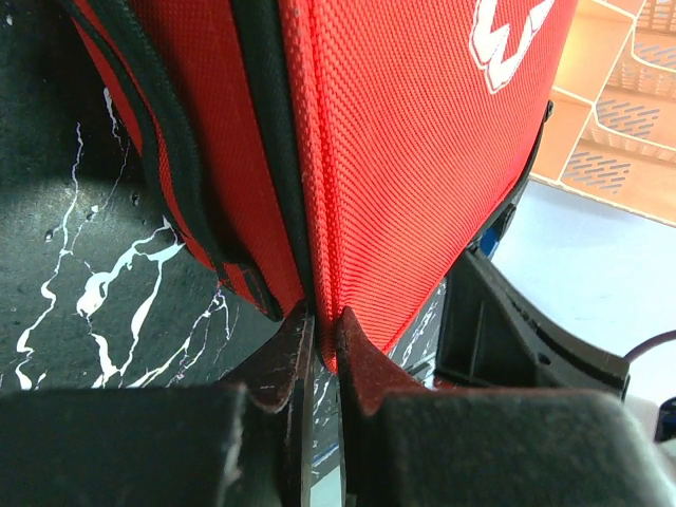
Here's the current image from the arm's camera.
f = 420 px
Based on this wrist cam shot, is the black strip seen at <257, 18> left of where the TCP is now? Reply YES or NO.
YES.
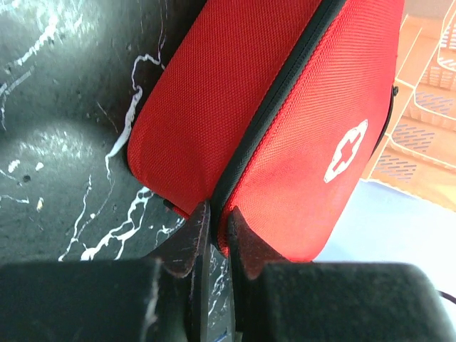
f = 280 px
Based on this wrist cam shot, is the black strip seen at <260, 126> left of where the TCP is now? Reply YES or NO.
NO.
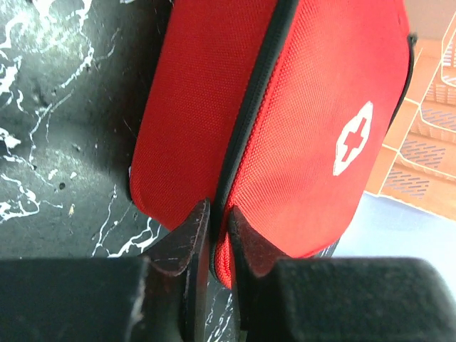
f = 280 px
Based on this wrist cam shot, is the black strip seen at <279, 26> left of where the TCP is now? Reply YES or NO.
NO.
